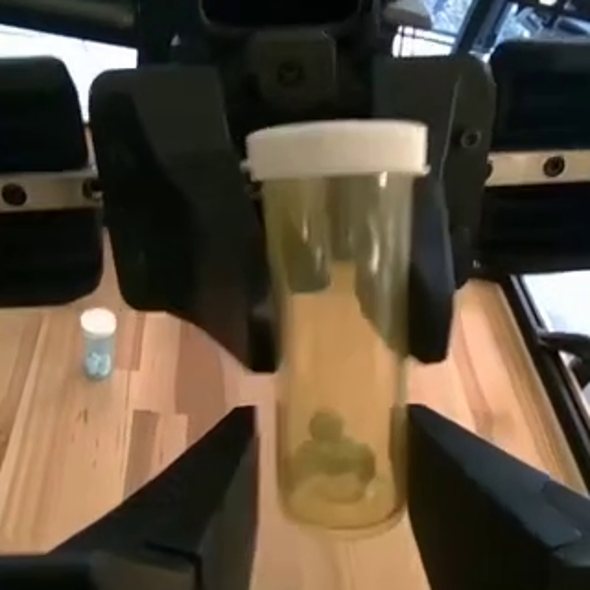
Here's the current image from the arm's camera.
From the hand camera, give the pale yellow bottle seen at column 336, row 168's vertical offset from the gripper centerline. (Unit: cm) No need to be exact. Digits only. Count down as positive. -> -5
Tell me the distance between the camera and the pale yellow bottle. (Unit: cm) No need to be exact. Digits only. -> 8
